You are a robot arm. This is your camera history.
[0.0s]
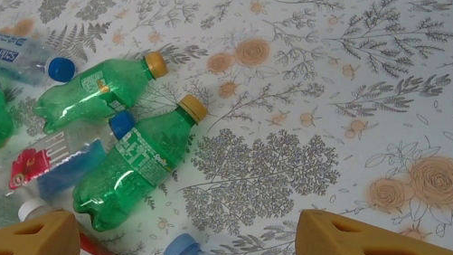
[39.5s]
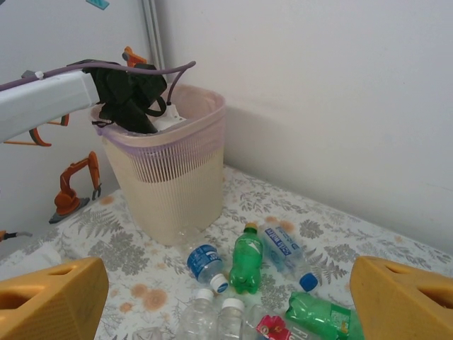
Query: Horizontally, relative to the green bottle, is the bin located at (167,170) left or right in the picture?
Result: Left.
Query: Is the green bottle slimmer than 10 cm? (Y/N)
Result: Y.
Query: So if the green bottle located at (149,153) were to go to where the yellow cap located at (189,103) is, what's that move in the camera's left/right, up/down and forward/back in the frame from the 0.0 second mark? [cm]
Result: 3.8 cm to the right, 4.7 cm up, 2.5 cm forward.
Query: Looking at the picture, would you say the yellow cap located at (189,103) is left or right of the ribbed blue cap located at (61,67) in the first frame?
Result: Right.
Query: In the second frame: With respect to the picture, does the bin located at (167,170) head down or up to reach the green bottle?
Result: Down.
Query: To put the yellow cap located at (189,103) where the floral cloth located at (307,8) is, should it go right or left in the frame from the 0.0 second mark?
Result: Right.
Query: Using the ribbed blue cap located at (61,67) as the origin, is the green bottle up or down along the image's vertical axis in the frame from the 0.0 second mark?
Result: Down.
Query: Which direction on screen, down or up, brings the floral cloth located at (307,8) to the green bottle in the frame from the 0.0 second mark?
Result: Down.
